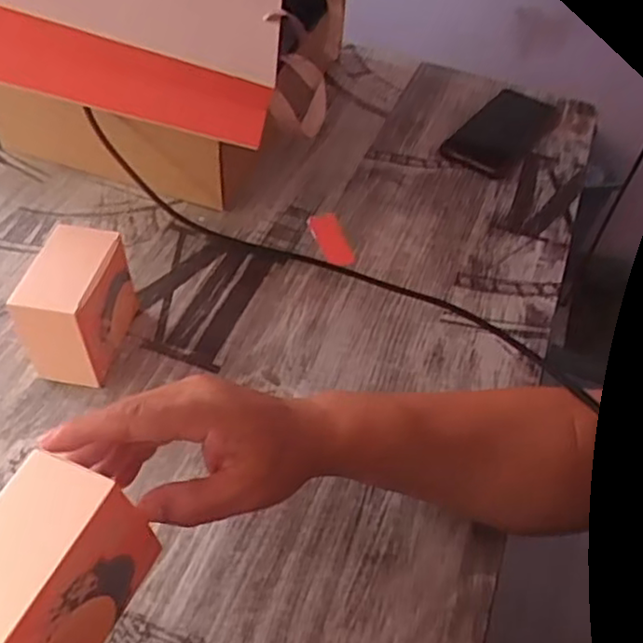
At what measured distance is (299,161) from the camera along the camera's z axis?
0.714m

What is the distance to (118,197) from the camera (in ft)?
2.242

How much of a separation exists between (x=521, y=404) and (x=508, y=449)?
0.123 ft

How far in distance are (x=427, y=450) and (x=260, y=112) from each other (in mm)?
339

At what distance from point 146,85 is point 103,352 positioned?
0.232 m

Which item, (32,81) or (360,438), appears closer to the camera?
(360,438)

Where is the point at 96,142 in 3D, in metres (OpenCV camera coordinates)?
(-0.206, -0.164, 0.631)

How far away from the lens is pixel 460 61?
4.251 feet

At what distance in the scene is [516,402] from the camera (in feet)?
1.527

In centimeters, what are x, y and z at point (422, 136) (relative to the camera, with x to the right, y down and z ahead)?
(11.4, -20.8, 77.7)

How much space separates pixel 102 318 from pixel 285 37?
0.357m

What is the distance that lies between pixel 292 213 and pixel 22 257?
0.251 meters

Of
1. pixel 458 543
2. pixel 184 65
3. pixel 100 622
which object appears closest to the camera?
pixel 100 622

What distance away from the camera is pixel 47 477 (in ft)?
1.109

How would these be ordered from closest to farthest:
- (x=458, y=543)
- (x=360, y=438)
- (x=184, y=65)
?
(x=360, y=438), (x=458, y=543), (x=184, y=65)

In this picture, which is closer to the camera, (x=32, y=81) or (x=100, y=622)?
(x=100, y=622)

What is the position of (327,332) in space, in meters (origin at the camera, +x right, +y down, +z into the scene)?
(0.005, 0.009, 0.584)

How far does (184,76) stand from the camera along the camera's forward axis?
0.579m

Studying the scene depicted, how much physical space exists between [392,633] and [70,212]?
1.565ft

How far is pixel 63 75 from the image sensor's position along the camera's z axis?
1.854 feet

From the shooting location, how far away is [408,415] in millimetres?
432

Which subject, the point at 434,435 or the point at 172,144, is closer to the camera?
the point at 434,435

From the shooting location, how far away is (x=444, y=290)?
62.4 cm
